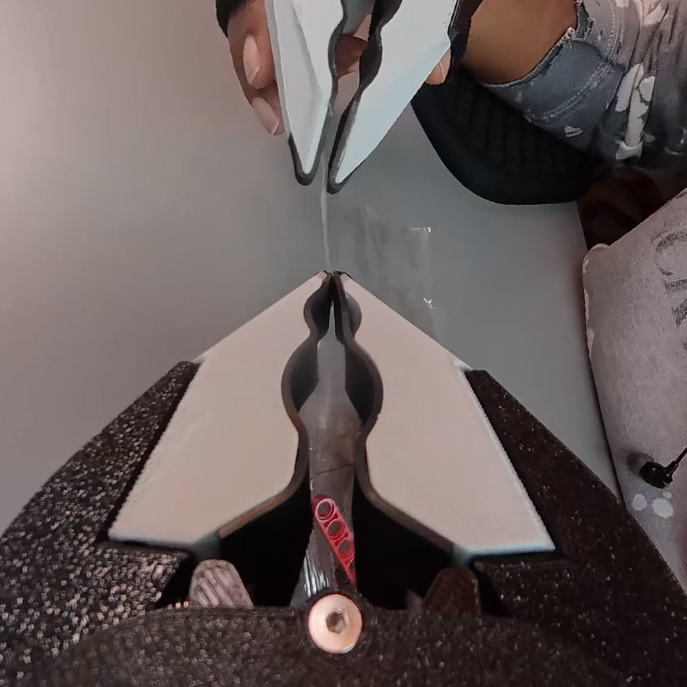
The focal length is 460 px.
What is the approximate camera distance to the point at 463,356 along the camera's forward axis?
253mm

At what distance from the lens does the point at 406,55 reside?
145 millimetres

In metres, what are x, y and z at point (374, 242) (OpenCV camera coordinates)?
(0.017, -0.057, 0.256)

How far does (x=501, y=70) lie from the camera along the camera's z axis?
324mm

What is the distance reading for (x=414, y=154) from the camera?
0.31m

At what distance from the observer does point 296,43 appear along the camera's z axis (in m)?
0.14

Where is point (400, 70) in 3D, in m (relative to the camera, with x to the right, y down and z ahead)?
(0.018, -0.088, 0.145)

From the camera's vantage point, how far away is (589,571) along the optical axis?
0.206 ft

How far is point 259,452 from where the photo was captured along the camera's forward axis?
0.08 meters

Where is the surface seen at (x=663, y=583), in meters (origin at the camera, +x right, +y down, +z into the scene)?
(0.041, 0.031, 0.062)

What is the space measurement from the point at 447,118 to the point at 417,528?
0.32m

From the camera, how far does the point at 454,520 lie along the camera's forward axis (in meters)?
0.07

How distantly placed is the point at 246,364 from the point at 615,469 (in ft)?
0.87

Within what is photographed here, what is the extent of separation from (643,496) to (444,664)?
263 mm

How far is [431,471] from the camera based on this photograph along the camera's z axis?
7.5cm

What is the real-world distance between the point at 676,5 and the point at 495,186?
16.9 cm
